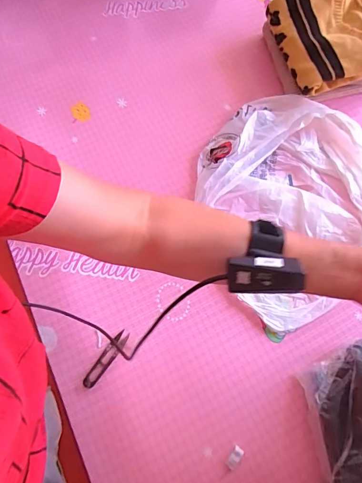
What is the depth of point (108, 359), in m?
0.568
